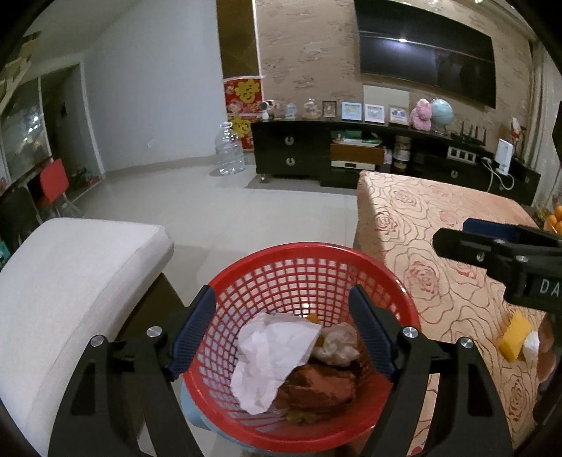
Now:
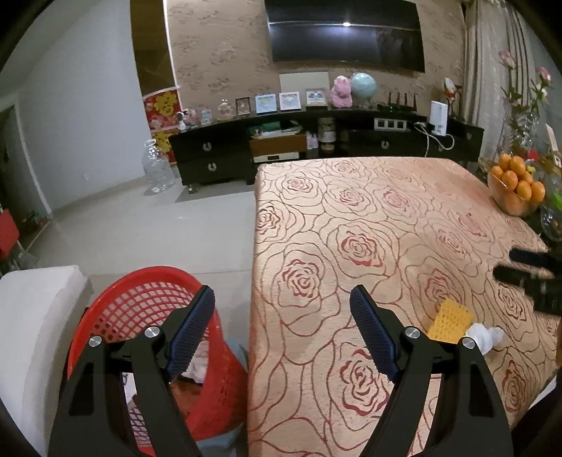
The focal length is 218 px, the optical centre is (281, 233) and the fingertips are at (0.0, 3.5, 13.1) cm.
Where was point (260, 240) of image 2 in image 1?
[385, 239]
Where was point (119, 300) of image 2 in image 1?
[258, 271]
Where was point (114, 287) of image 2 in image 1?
[256, 257]
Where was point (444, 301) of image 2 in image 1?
[514, 312]
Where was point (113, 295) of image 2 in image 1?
[253, 265]
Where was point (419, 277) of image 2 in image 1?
[498, 292]
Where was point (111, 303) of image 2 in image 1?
[249, 272]
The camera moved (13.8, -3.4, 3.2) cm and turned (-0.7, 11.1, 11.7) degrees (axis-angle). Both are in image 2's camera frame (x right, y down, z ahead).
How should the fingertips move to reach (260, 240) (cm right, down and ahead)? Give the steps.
In image 1: (385, 239)
Lens distortion: too large to triangulate
Estimated depth ≈ 33.4 cm
Right of the camera = (x - centre x) · depth / focal length = (260 - 281) · 33.4 / 218 = -3.2 cm
Down from the camera = (y - centre y) · depth / focal length = (240 - 233) · 33.4 / 218 = 1.1 cm
From the fingertips = (right, down, depth) - fingertips = (-3.2, 1.1, 33.4) - (0.0, 3.5, 13.1) = (-3.2, -2.4, 20.3) cm
Between the fingers? no
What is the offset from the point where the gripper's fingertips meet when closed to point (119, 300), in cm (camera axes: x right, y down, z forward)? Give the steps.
In image 1: (258, 271)
Lens distortion: too large to triangulate
Estimated depth ≈ 20.6 cm
Right of the camera ≈ -20.1 cm
Down from the camera ≈ 8.3 cm
From the fingertips = (right, down, depth) - fingertips = (-20.1, 8.3, 20.6) - (0.0, 3.5, 13.1) = (-20.1, 4.8, 7.5) cm
Between the fingers? no
